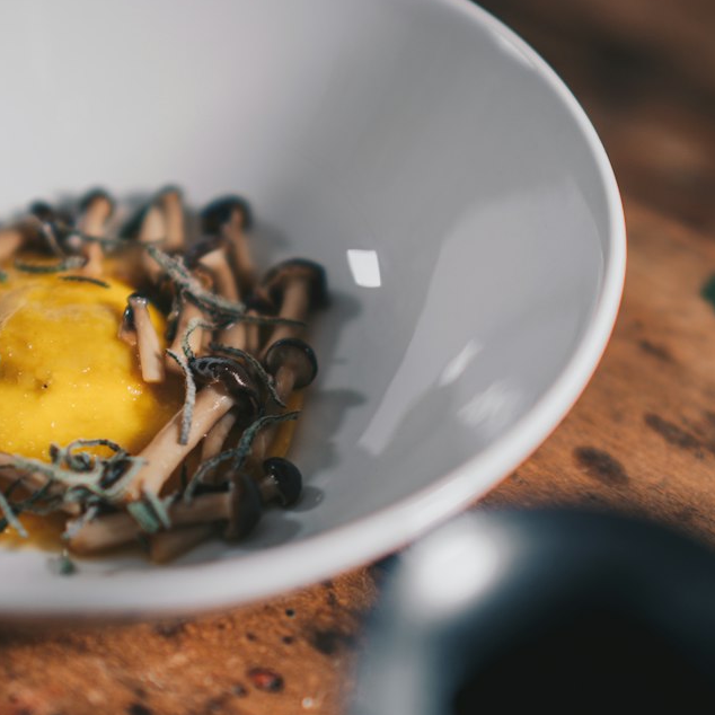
The surface at <552, 239> is how far from the camera? 43.5 centimetres.
Could you work out the distance between the yellow puree at <47, 363> and the mushroom at <183, 522>? 5.6 centimetres.
What distance is the plated food from the camera at? 45.2 centimetres.
Estimate the camera's range to the yellow puree. 45.2 centimetres.
